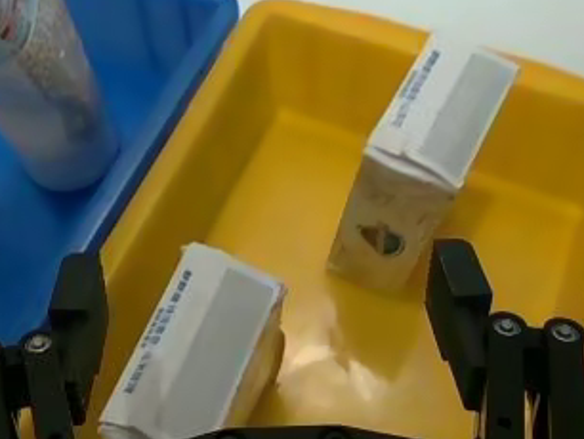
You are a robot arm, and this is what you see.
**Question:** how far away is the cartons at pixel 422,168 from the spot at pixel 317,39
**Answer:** 0.103 metres

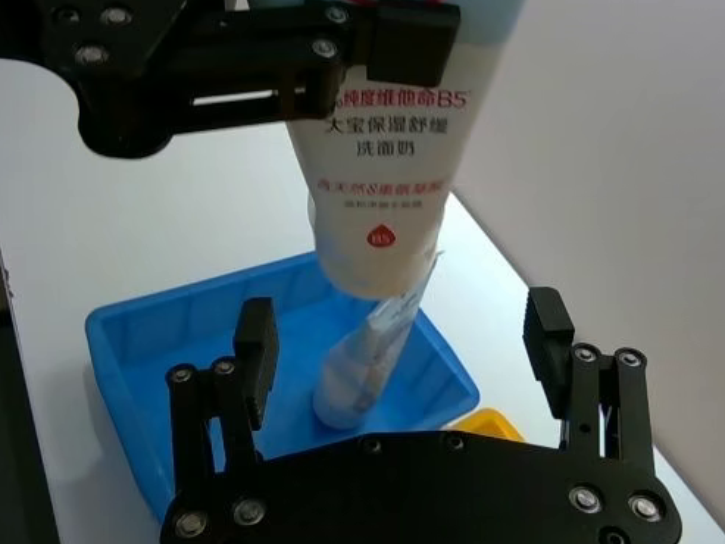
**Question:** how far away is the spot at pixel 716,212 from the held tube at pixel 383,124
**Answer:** 0.424 metres

